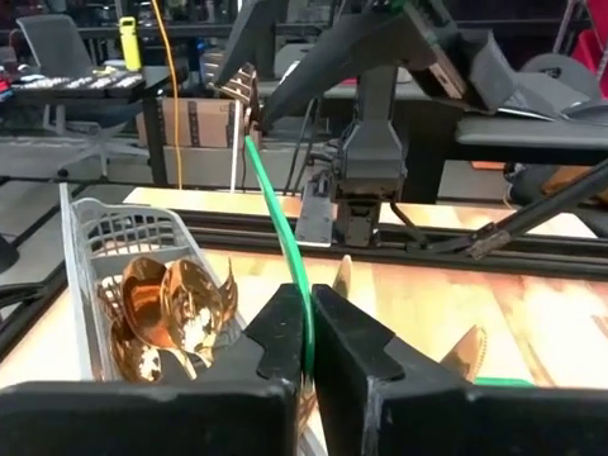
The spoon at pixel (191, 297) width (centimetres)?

4.0 cm

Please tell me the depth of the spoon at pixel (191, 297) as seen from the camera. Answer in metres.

0.271 m

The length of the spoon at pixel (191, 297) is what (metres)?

0.059 m

